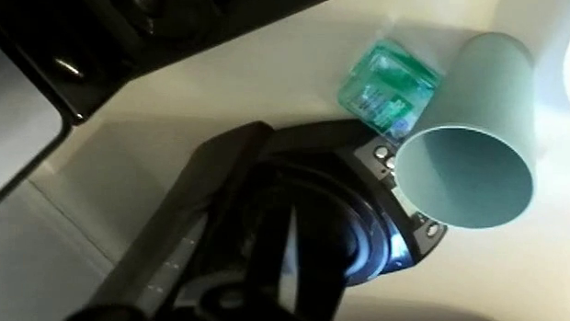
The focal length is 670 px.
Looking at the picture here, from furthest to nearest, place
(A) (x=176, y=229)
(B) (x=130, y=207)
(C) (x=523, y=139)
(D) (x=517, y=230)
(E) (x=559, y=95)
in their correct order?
1. (B) (x=130, y=207)
2. (D) (x=517, y=230)
3. (A) (x=176, y=229)
4. (E) (x=559, y=95)
5. (C) (x=523, y=139)

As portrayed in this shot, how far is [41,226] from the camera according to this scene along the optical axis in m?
0.816

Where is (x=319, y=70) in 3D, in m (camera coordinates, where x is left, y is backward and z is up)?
(-0.029, -0.558, 0.075)

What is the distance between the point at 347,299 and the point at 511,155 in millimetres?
367

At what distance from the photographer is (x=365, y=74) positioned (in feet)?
1.633

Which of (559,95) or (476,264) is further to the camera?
(476,264)

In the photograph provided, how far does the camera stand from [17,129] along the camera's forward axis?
20.76 inches

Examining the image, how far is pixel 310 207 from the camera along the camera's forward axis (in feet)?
1.995

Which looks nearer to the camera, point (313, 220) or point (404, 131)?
point (404, 131)

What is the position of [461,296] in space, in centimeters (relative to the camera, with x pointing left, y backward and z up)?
(-18.5, -69.2, -14.2)

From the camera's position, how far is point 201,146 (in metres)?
0.670

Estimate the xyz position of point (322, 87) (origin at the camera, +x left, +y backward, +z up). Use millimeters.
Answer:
(-32, -569, 62)

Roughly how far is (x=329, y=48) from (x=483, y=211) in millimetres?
184

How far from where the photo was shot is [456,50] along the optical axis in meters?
0.495

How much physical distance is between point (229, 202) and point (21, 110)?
0.563 ft

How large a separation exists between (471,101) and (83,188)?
1.773ft

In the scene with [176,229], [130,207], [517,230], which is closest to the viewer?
[176,229]

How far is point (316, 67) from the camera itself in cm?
55.8

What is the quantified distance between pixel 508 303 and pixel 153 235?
0.362m

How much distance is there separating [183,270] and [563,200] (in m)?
0.317

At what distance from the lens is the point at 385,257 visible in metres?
0.613

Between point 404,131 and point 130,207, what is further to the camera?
point 130,207

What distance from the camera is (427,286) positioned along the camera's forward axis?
70.3 cm
